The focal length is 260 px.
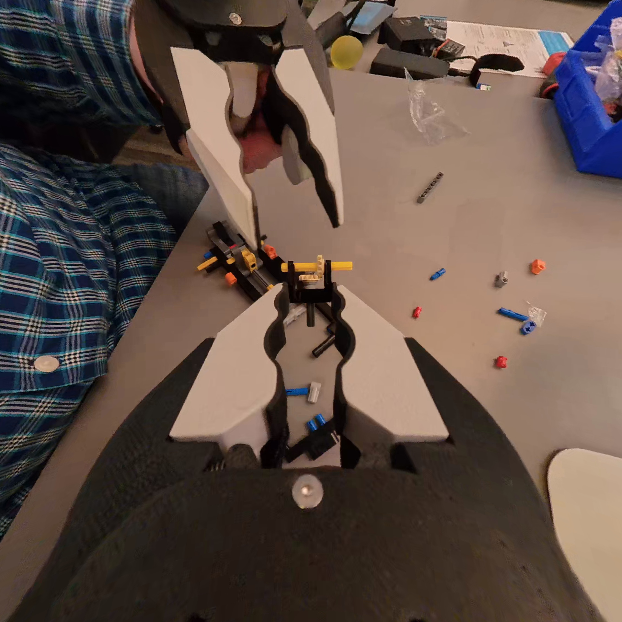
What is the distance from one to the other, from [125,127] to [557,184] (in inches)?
74.39

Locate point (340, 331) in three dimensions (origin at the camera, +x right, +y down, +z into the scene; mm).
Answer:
(12, 8, 106)

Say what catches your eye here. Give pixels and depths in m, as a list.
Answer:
- printed paper sheet (498, 37): 0.550 m

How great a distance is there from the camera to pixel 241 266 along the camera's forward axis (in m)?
0.247

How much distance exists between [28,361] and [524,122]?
2.015ft

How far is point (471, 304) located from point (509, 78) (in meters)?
0.511

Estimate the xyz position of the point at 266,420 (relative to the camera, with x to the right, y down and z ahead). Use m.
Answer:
(-0.012, 0.029, 0.069)

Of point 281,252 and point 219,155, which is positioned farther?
point 281,252

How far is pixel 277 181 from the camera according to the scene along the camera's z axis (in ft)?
1.053

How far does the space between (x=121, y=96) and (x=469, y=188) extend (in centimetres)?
37.2

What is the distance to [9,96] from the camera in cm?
22.7

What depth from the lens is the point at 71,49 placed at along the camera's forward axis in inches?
7.70

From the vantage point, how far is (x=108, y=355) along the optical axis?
0.735 feet

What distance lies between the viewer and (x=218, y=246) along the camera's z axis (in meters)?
0.261

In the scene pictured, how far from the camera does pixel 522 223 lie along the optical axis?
0.984 ft

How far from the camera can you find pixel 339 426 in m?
0.078

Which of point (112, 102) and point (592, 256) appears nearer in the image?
point (112, 102)

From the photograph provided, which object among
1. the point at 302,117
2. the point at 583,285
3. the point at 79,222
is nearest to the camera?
the point at 302,117
